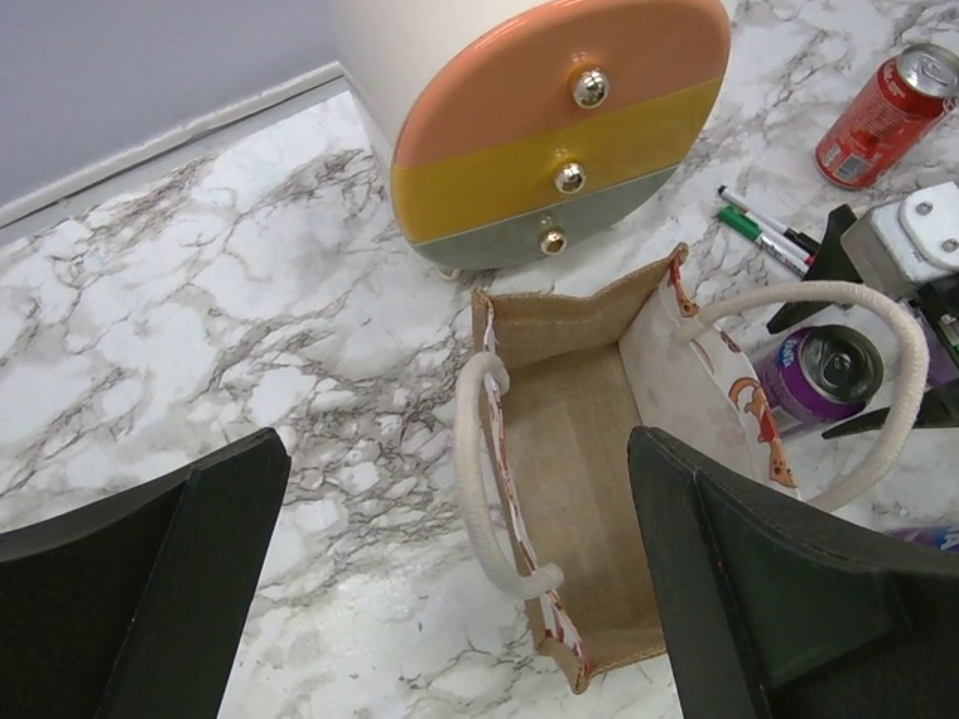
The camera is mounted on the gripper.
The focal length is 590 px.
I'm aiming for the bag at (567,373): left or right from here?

right

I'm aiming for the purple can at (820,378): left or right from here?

right

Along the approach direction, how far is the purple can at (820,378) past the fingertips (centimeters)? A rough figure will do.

15

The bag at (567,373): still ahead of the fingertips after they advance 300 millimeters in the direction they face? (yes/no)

no

